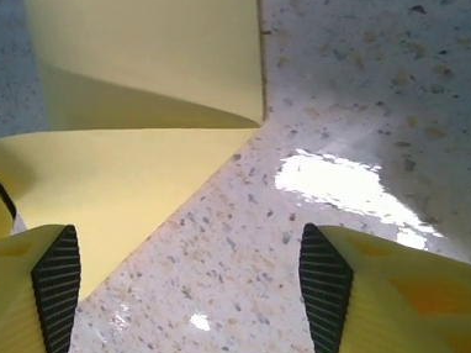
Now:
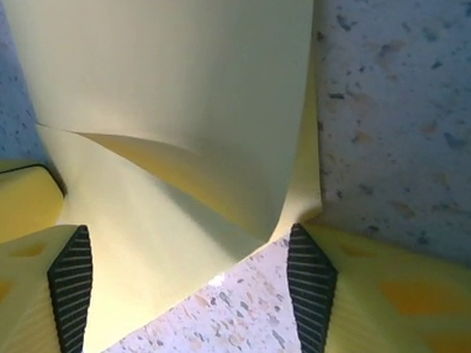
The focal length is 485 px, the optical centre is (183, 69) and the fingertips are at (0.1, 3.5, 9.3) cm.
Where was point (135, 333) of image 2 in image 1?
[117, 270]
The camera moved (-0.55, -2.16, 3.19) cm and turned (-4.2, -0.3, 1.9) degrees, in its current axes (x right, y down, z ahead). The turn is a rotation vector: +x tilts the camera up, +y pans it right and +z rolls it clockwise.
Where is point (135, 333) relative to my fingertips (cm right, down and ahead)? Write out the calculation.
Same point in image 1: (117, 270)
Lens distortion: small
Without the rotation = (117, 270) rotated by (4.2, 0.3, -1.9) degrees = (127, 231)
Shift in y = 231 - 333 = -102 px
Pixels from centre = 231 - 69 = 162 px
Depth = (focal length * move down - pixels from centre * move ahead) / shift = (485 * (-2.16) - 162 * 3.19) / (-102) = (-1047.6 - 516.78) / (-102) = -1564.38 / (-102) = 15.3 cm
Right of the camera = (x - centre x) * depth / focal length = (135 - 183) * 15.3 / 485 = -1.5 cm
Down from the camera = (y - centre y) * depth / focal length = (333 - 69) * 15.3 / 485 = 8.3 cm
From the fingertips = (right, down, depth) - fingertips = (-1.5, 8.3, 15.3) - (0.1, 3.5, 9.3) = (-1.6, 4.8, 6.0) cm
Would closing now pinch that exact spot? no
